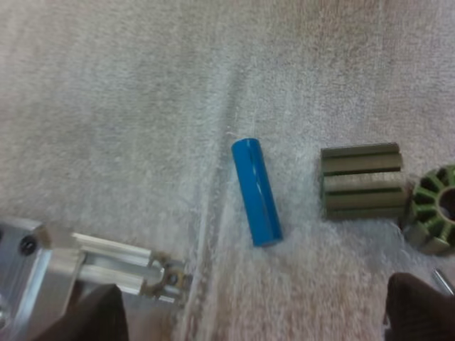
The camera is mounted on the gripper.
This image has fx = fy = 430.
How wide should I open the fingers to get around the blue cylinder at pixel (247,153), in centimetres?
1.7 centimetres, roughly.
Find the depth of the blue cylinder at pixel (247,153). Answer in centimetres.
26.3 centimetres, roughly.
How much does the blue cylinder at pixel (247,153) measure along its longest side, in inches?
Roughly 2.6 inches at its longest.
